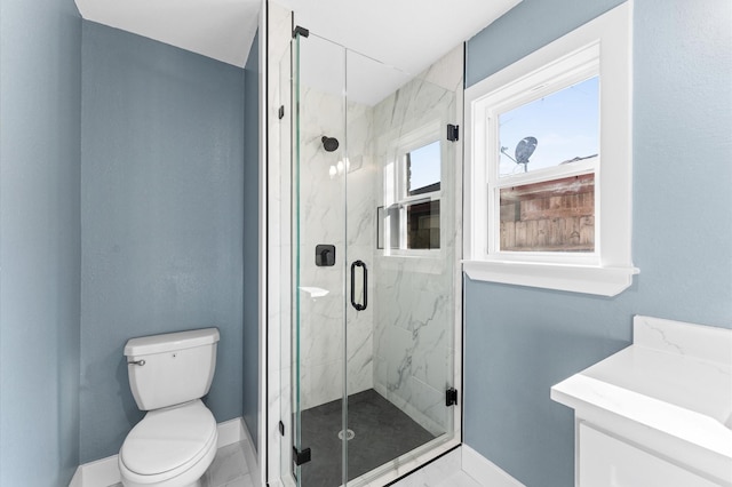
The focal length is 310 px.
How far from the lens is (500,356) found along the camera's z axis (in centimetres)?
164

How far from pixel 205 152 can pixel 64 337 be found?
1.24m

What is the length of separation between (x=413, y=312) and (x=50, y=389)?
5.65 ft

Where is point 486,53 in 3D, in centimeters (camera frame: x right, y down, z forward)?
(67, -106, 171)

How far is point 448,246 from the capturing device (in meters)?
1.91

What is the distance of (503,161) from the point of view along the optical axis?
1.73 metres

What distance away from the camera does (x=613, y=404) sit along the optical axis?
2.35 feet

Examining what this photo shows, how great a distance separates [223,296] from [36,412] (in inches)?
40.6

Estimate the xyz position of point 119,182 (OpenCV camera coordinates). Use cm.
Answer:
(-142, -35, 178)

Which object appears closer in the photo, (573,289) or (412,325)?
(573,289)

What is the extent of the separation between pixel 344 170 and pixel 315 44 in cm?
62

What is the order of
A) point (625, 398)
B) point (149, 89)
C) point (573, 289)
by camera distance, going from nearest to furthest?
point (625, 398)
point (573, 289)
point (149, 89)

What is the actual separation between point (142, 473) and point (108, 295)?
0.97 metres

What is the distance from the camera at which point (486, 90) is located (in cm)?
169

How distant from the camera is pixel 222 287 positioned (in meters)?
2.06

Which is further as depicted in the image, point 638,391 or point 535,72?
point 535,72

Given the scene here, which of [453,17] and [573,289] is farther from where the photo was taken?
[453,17]

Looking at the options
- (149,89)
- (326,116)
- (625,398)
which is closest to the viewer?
(625,398)

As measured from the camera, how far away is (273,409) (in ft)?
5.06

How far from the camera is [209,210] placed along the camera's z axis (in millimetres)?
2031

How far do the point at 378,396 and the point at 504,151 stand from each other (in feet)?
5.44

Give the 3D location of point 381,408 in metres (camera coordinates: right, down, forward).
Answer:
(0.10, 1.04, 1.93)

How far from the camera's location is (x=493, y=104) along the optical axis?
174 centimetres
